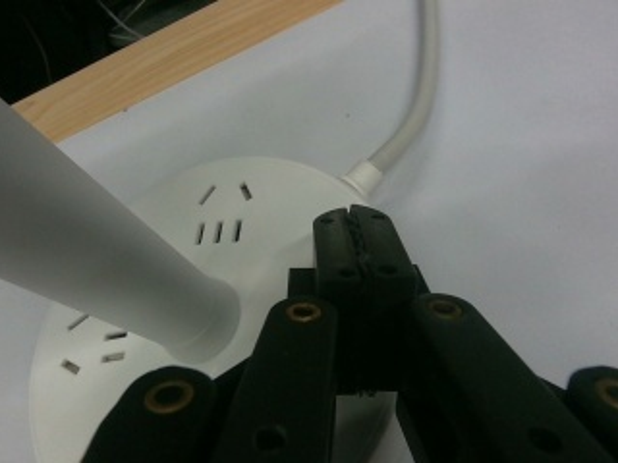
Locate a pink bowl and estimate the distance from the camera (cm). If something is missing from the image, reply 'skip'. skip
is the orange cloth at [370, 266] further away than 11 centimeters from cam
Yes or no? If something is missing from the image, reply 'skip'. skip
